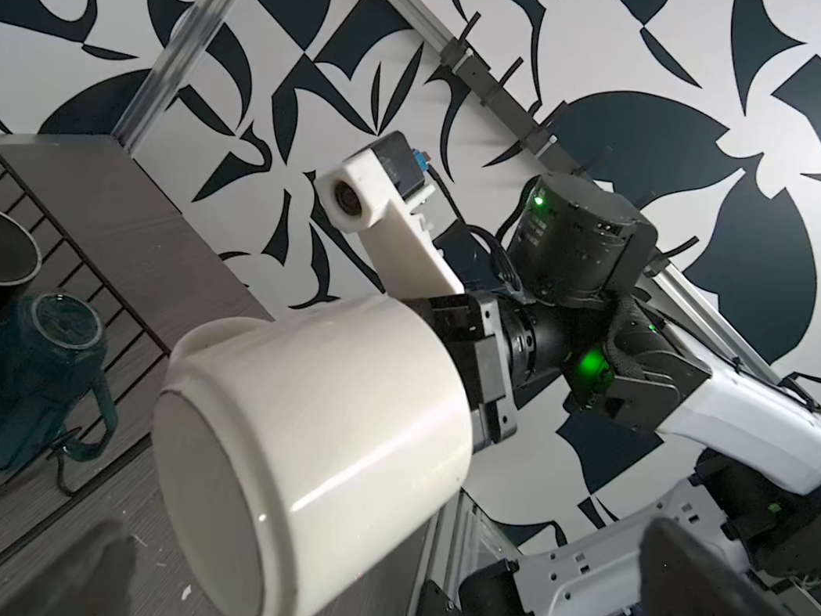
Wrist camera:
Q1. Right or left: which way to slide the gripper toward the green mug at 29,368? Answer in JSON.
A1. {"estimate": "left"}

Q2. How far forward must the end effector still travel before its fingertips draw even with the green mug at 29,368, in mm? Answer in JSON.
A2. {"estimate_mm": 203}

